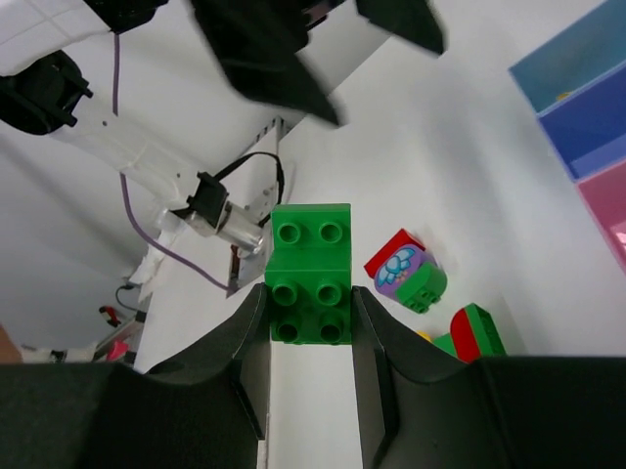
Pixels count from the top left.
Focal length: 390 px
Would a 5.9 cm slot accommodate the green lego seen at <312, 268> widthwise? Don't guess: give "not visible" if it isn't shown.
Yes
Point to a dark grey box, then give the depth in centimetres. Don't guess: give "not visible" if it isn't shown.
not visible
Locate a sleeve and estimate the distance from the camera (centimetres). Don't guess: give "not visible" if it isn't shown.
not visible
